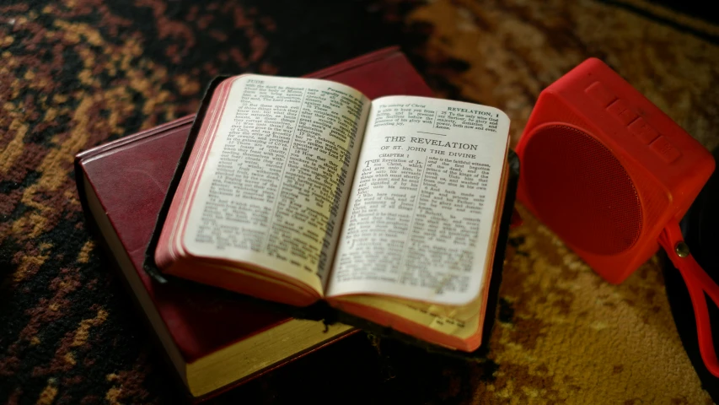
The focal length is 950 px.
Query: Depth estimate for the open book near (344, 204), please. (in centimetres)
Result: 52.8cm
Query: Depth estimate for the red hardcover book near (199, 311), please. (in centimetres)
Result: 52.2cm
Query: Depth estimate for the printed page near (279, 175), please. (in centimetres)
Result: 51.8cm
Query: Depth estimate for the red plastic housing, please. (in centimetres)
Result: 56.4cm
